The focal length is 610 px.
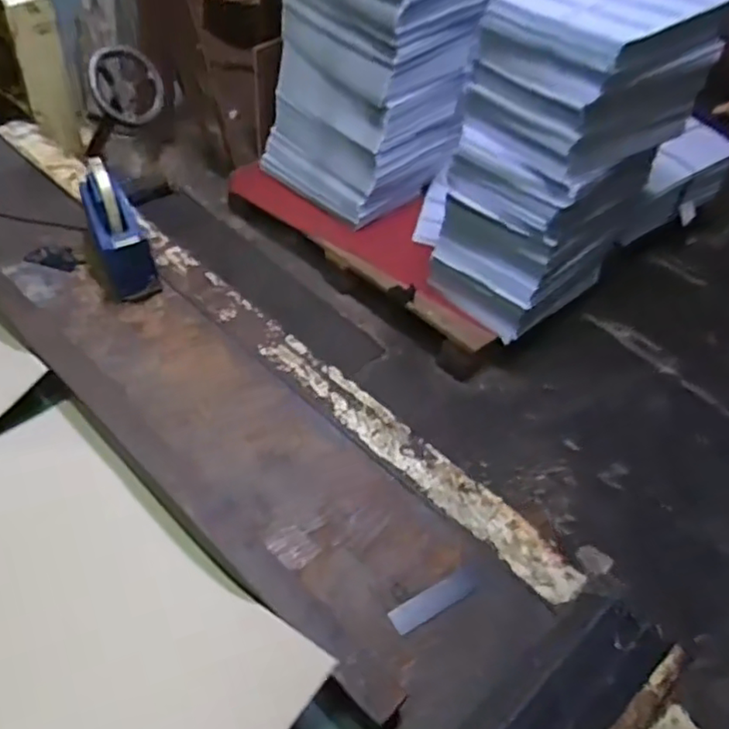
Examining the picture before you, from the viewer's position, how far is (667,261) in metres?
2.519

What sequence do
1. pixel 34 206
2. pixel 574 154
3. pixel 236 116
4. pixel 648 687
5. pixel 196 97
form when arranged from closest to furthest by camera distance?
pixel 648 687, pixel 34 206, pixel 574 154, pixel 196 97, pixel 236 116

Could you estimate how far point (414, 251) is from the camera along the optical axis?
208.8 cm

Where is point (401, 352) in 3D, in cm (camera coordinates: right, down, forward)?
(10.4, -2.5, 199.5)

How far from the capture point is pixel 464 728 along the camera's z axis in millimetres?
474

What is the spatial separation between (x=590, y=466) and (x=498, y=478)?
0.822 ft

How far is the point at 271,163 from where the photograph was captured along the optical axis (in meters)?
2.309

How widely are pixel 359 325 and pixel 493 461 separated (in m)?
0.592

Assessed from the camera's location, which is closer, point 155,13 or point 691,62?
point 691,62

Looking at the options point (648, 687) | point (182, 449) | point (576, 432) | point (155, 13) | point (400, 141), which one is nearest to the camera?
point (648, 687)

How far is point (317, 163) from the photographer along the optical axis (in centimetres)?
219.1

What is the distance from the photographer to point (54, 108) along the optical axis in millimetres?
1050

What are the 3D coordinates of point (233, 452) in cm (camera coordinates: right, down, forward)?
(-14.3, 9.7, 64.5)

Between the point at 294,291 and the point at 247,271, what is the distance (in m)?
0.209

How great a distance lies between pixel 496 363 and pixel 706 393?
2.786 feet

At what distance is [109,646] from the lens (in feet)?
2.191

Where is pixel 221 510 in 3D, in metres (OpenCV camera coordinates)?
(-0.137, 0.141, 0.562)

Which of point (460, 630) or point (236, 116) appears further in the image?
point (236, 116)

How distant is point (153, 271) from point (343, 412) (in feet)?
1.030

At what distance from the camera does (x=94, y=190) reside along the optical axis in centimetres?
76.7

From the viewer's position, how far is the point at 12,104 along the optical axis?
1096 mm

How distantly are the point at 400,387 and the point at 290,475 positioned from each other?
55.37 inches

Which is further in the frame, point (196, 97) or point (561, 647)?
point (196, 97)
